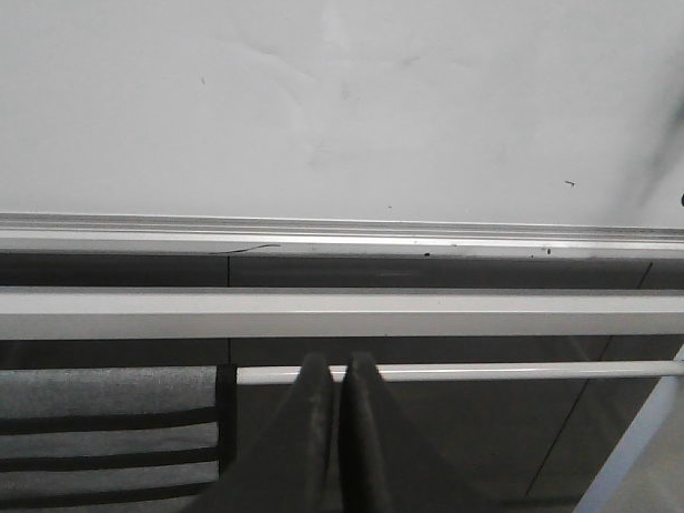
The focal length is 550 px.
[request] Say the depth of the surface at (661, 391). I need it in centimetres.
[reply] The surface at (661, 391) sits about 38.4 centimetres away.
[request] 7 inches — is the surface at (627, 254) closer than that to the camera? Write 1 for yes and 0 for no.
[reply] 0
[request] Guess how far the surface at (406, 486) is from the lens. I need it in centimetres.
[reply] 7.0 centimetres, roughly.
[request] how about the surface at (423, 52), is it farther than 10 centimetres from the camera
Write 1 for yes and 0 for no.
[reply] 1
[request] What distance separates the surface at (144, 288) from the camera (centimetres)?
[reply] Roughly 28.2 centimetres from the viewpoint.
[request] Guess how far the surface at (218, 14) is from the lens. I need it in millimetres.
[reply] I'd say 198 millimetres.
